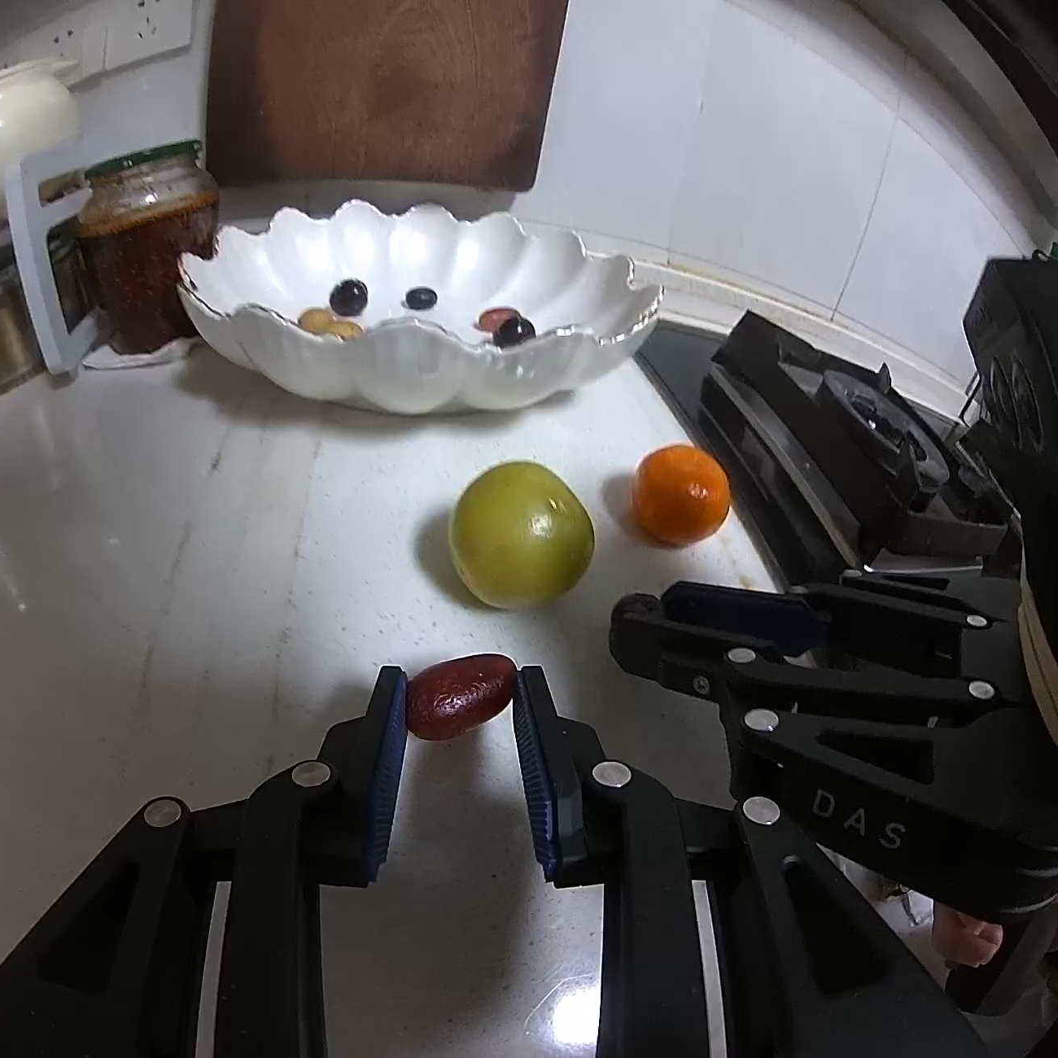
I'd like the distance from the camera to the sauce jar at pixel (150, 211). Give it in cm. roughly 20.4 centimetres
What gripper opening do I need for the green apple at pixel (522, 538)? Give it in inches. roughly 1.7 inches
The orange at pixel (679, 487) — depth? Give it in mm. roughly 187 millimetres
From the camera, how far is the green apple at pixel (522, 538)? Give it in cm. roughly 14.6 centimetres
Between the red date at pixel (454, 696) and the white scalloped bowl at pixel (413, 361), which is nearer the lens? the red date
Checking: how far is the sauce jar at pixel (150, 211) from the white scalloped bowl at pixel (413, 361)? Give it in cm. roughly 21.6 centimetres
